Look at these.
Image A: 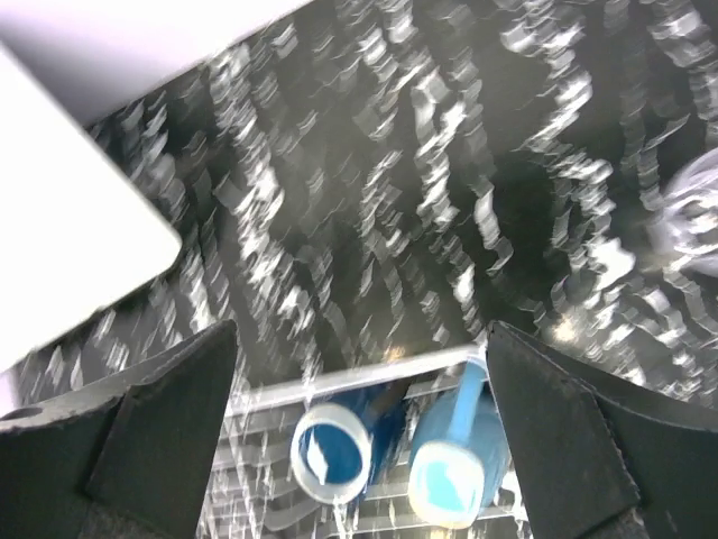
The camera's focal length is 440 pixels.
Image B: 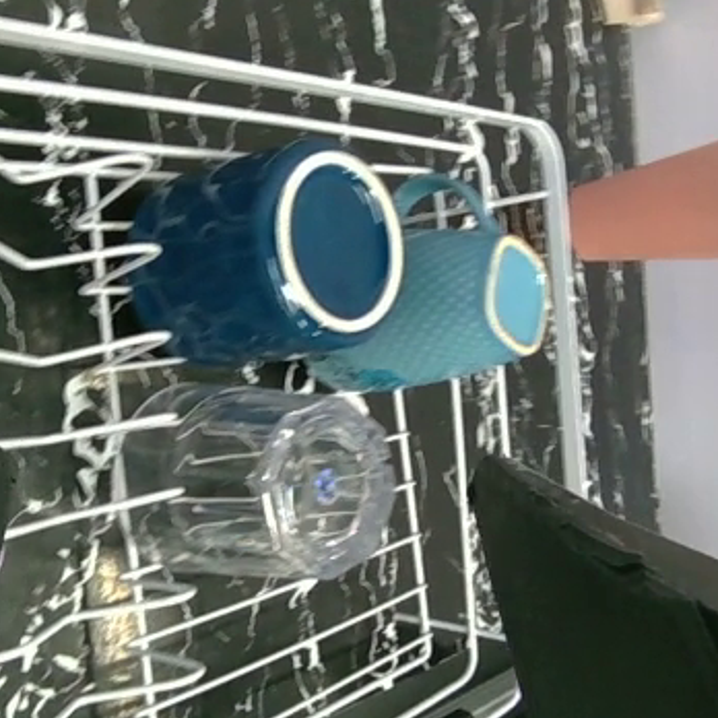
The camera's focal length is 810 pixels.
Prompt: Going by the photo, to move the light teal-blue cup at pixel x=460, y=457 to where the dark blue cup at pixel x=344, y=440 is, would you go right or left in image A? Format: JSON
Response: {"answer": "left"}

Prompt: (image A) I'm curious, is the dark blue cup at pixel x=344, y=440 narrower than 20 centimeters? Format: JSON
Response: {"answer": true}

